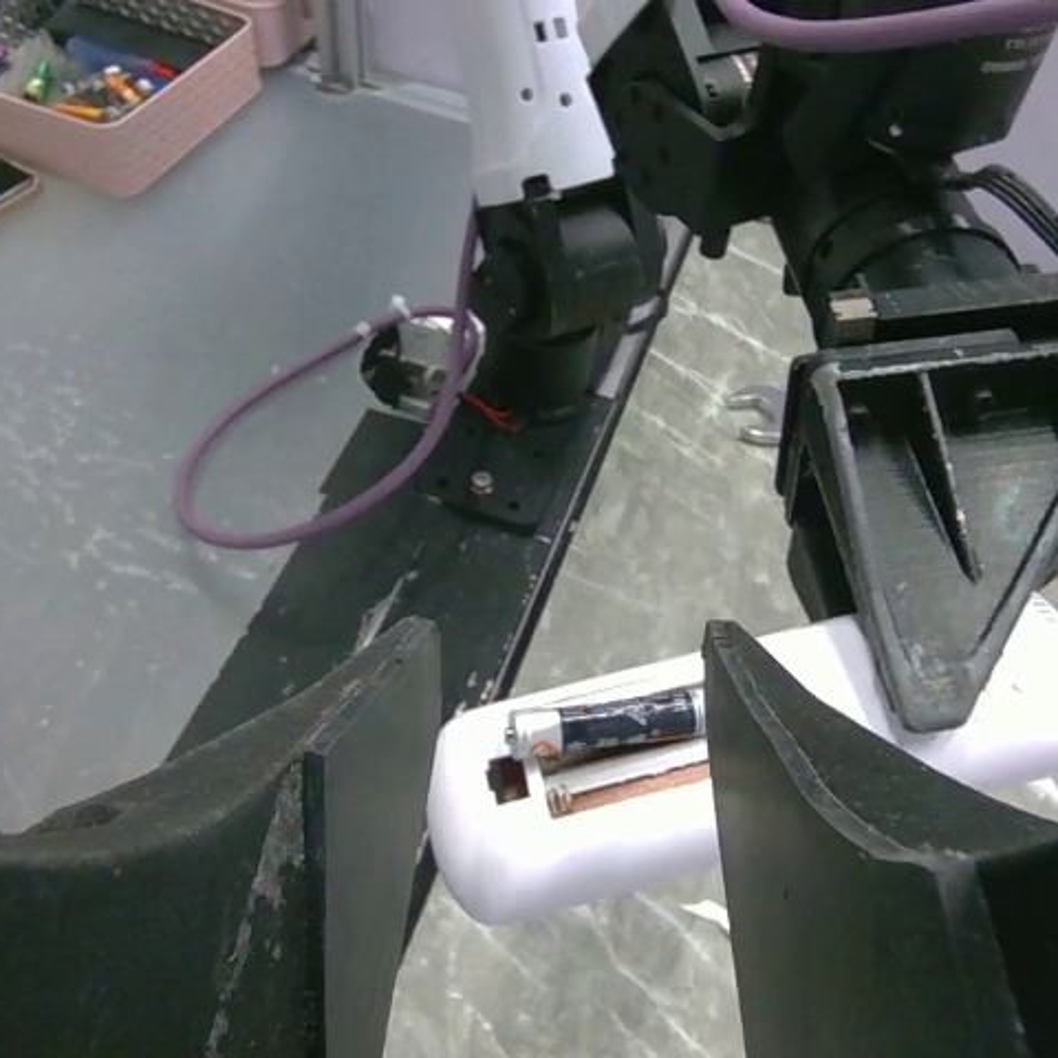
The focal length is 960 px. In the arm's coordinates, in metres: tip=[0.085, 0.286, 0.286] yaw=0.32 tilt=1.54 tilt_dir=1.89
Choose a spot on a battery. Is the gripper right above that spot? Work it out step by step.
Battery: at (653, 717)
Going straight down, the gripper lands at: (534, 776)
Gap right in the image ≈ 0.023 m
Gap up in the image ≈ 0.011 m
Image right, in the arm's axes = (cos(yaw), sin(yaw)) = (cos(0.32), sin(0.32)) = (0.949, 0.315)
Image up, in the arm's axes = (-sin(yaw), cos(yaw)) = (-0.315, 0.949)
Move = gap right * image right + gap up * image up = 0.023 * (0.949, 0.315) + 0.011 * (-0.315, 0.949) = (0.018, 0.018) m
New position = tip + move = (0.085, 0.286) + (0.018, 0.018) = (0.103, 0.304) m
Distance to move = sqrt(0.018^2 + 0.018^2) = 0.025 m
Lined up (within 0.02 m)? 0.025 >= 0.02, so no
